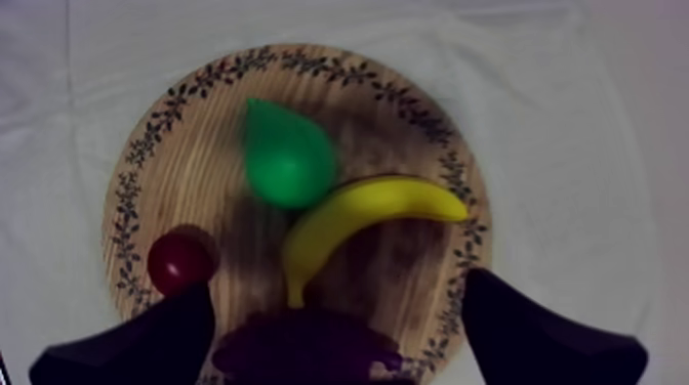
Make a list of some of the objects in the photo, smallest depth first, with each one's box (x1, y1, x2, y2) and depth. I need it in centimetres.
1. red ball: [148, 233, 215, 296]; 24.1 cm
2. yellow banana: [282, 176, 468, 308]; 26.8 cm
3. round wooden board: [103, 45, 491, 383]; 28.2 cm

